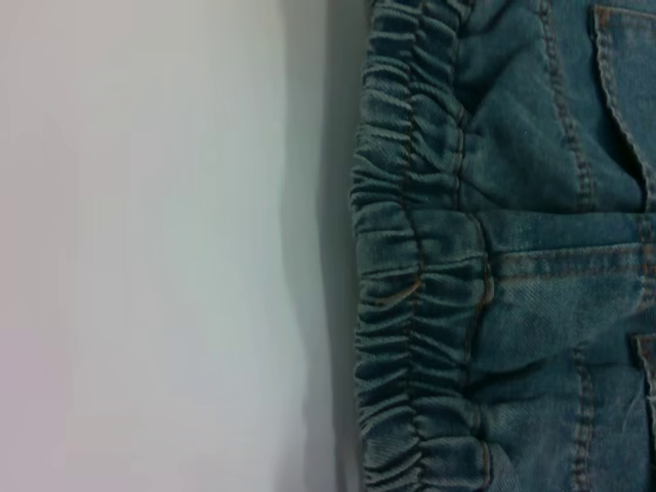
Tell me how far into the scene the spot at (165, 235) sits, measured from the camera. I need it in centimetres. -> 17.5 centimetres
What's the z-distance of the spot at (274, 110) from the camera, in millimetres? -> 199 millimetres
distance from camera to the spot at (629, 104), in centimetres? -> 28.1 centimetres
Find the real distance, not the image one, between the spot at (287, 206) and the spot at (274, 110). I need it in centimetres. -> 3.1 centimetres
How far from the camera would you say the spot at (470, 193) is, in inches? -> 8.2 inches
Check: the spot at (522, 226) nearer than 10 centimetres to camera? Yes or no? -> No
